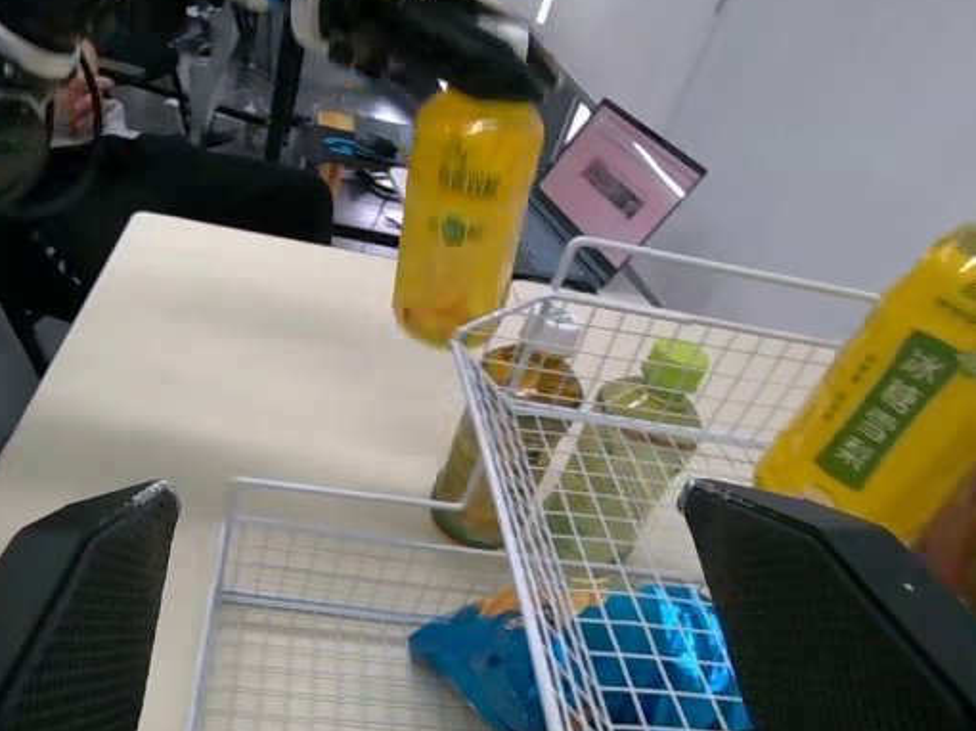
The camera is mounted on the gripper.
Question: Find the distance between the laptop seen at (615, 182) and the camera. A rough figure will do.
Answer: Somewhere near 118 cm.

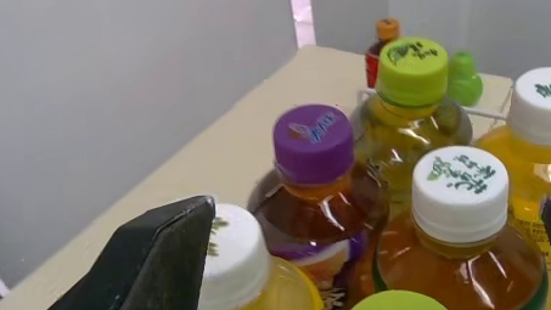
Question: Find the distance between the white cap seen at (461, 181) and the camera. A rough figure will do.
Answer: Somewhere near 16 cm.

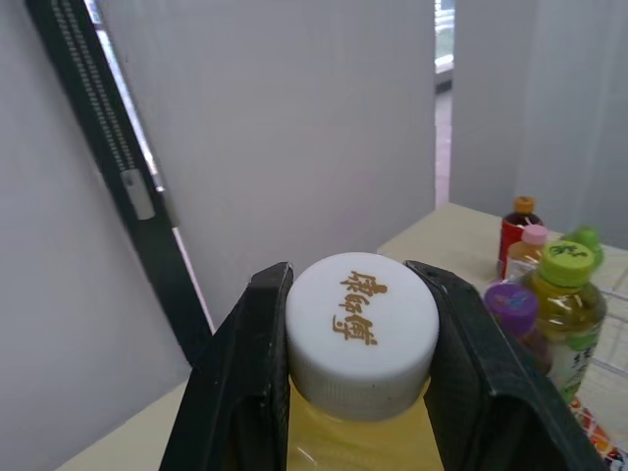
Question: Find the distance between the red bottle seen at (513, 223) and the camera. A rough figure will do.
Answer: Somewhere near 60 cm.

